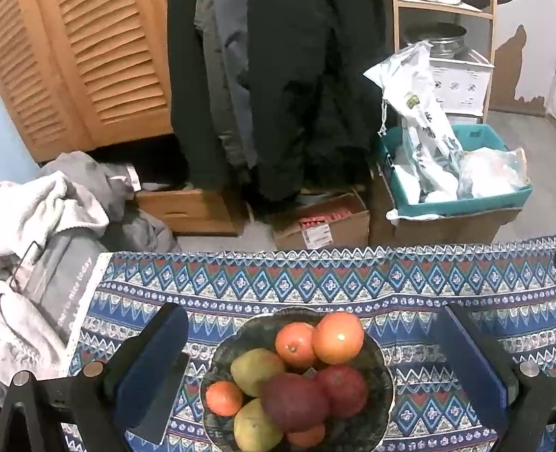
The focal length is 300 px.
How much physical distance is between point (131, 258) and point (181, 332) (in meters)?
0.50

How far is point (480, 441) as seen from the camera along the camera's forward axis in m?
0.24

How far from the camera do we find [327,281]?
0.46 m

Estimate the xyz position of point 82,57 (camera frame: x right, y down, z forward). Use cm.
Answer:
(-51.8, -41.9, 56.0)

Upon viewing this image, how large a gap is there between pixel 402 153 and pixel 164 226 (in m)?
0.78

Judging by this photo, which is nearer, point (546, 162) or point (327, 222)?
point (327, 222)

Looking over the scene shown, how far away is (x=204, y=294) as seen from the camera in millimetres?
478

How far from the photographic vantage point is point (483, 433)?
25.0cm

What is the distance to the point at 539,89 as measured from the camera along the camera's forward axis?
3.809ft

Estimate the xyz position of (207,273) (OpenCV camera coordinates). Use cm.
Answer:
(-11.9, 7.9, 49.3)

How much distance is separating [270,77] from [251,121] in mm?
107

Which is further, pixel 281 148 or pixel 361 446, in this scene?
pixel 281 148

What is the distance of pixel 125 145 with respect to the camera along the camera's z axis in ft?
2.98

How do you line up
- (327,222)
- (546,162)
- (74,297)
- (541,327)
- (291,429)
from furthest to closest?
(546,162) → (327,222) → (74,297) → (541,327) → (291,429)

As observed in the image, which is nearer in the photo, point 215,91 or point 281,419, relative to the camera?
point 281,419

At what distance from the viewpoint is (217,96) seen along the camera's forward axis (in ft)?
1.80

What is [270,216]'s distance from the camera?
2.992 ft

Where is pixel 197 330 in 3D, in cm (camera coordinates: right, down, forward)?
(-13.0, 16.5, 44.9)

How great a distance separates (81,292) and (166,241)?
48.0 cm

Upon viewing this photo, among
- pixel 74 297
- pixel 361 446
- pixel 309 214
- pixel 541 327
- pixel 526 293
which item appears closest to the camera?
pixel 361 446

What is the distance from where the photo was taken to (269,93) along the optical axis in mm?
497

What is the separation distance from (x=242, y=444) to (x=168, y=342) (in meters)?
0.28

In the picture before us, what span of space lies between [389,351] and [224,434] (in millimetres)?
240
